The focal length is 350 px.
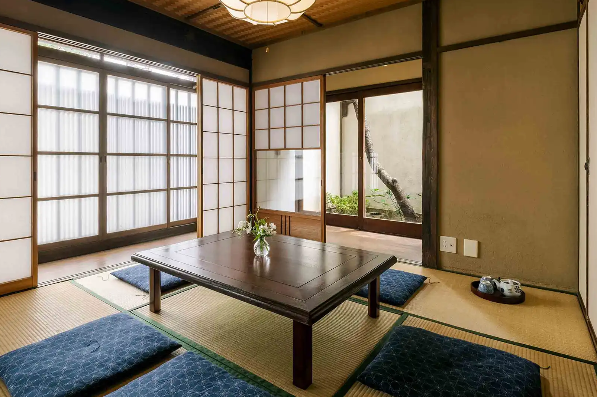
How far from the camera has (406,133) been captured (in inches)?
240

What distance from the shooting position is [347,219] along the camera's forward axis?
6552 mm

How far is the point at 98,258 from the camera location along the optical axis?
4007mm

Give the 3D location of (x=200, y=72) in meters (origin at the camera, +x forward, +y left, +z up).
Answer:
(4.24, 1.24, 1.58)

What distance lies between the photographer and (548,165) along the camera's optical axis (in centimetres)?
313

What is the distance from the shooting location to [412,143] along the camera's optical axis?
20.0 ft

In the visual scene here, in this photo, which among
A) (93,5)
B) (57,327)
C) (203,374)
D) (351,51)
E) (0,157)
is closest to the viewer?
(203,374)

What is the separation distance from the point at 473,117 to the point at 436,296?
5.62 ft

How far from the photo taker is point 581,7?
2.81m

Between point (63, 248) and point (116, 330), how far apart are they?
2.63 meters

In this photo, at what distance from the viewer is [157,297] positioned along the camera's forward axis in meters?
2.49

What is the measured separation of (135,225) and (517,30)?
16.7ft

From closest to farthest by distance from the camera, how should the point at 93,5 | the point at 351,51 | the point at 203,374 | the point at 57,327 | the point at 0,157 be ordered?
the point at 203,374
the point at 57,327
the point at 0,157
the point at 93,5
the point at 351,51

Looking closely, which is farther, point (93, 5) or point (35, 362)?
point (93, 5)

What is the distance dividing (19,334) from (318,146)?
3.49 m

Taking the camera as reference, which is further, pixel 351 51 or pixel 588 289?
pixel 351 51

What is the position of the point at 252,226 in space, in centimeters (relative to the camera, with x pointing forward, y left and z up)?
(344, 47, -28)

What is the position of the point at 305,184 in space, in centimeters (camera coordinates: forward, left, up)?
(482, -7, 19)

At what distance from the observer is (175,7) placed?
144 inches

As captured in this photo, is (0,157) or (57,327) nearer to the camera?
(57,327)

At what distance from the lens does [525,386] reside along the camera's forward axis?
165 centimetres

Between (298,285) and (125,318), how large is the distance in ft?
3.97

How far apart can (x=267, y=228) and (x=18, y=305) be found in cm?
204
